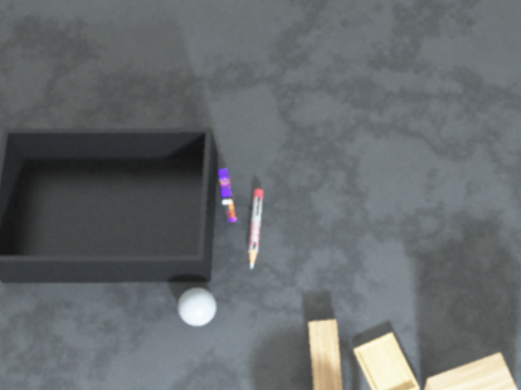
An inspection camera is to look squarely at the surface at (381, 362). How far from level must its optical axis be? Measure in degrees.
90°
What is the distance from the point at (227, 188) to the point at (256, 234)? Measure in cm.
6.7 cm
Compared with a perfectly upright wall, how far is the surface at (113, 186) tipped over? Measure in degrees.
90°
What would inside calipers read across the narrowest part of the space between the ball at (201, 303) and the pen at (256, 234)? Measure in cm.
5.8 cm
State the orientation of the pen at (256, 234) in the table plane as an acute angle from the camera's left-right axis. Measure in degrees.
85°
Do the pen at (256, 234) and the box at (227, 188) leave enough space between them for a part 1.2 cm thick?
yes
